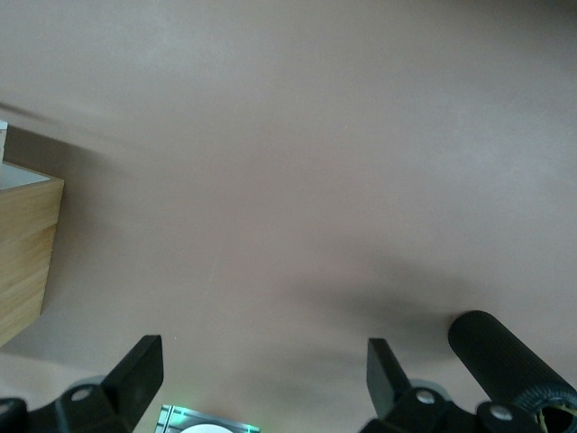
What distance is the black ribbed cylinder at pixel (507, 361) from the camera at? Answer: 19.0 in
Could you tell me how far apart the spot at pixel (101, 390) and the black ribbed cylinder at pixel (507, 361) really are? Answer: 21.3 in
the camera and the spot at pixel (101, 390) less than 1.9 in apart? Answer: No
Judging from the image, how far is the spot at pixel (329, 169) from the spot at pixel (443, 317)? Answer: 13.2 in
